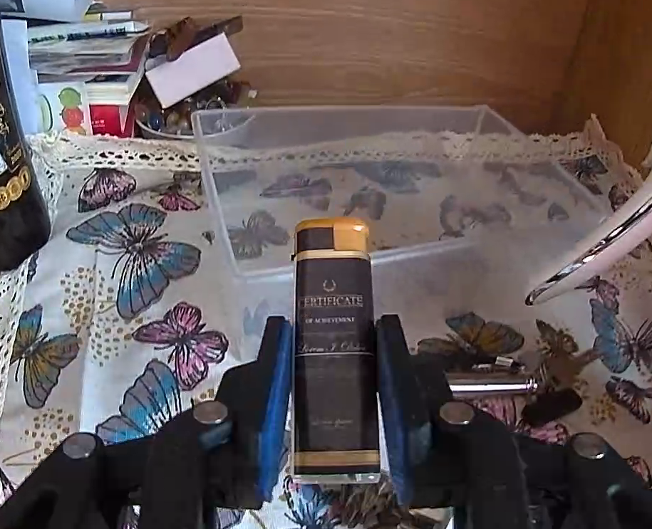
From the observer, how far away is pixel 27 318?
222 mm

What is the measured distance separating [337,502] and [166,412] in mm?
93

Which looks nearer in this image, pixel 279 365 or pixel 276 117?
pixel 279 365

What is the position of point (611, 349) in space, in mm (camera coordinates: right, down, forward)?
(207, 68, 269)

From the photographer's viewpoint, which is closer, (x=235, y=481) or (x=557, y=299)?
(x=235, y=481)

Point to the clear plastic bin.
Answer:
(355, 187)

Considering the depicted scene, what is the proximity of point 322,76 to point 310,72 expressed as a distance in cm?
1.4

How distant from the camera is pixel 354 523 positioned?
6.94 inches

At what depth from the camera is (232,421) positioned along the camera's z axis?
0.265 feet

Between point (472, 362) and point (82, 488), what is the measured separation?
0.755 ft

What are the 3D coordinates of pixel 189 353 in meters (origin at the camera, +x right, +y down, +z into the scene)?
(-0.074, 0.049, 0.228)

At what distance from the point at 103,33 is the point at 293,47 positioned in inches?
7.84

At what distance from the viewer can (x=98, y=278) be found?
25.0 centimetres

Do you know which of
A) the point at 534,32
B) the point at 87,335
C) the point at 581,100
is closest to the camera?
the point at 87,335

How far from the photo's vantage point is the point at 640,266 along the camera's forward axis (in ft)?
1.12

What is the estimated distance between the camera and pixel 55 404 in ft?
0.62

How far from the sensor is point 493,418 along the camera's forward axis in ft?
0.25

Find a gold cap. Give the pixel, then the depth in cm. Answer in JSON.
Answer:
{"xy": [334, 236], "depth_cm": 13.3}

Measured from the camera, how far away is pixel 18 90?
8.83 inches
